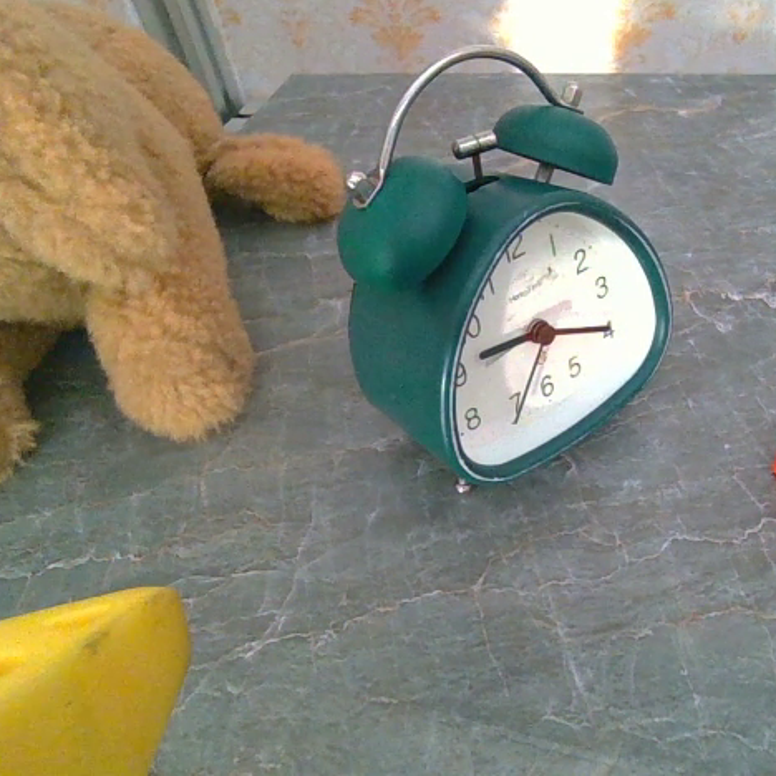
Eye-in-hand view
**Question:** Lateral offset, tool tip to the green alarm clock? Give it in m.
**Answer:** right by 0.005 m

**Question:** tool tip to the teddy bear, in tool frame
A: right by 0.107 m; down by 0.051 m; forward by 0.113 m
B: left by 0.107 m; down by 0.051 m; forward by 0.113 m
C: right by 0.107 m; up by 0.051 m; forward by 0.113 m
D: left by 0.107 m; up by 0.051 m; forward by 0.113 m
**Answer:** D: left by 0.107 m; up by 0.051 m; forward by 0.113 m

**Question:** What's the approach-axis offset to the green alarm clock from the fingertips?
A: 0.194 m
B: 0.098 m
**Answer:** B: 0.098 m

